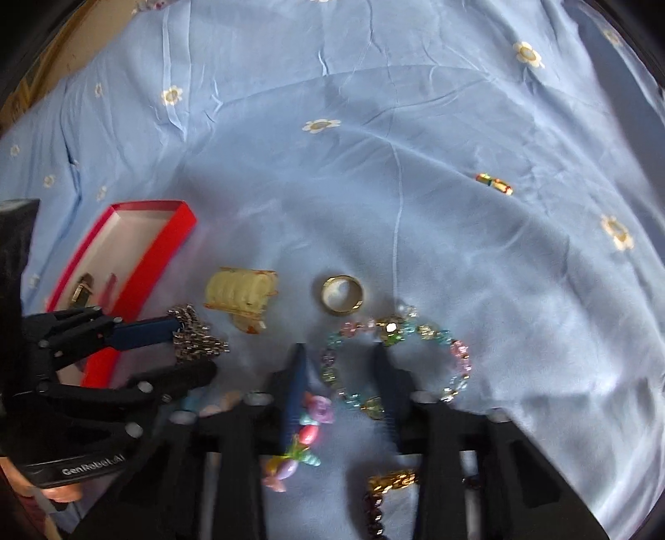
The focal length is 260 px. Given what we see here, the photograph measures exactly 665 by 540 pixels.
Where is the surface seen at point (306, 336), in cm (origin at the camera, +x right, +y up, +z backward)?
(-1.6, -2.7, -13.1)

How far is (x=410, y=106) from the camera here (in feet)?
0.78

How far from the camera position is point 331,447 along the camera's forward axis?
0.10 m

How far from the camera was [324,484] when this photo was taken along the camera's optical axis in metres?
0.09

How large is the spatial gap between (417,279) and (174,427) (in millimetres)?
126

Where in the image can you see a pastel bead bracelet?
(395, 357)

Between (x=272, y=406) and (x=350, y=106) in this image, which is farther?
(x=350, y=106)

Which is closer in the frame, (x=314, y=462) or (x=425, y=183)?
(x=314, y=462)

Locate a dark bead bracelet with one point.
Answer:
(378,499)

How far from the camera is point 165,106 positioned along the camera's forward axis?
0.30 meters

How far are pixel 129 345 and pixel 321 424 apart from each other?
128 millimetres

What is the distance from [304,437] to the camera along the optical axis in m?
0.10

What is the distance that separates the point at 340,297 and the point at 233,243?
100 millimetres

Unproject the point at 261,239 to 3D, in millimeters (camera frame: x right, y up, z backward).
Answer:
(-55, 33, -176)

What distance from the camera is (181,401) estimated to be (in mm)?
115

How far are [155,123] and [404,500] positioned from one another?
61.1cm

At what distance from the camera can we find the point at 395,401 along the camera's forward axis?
0.257 feet

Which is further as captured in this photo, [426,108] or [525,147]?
[426,108]

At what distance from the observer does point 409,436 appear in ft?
0.22
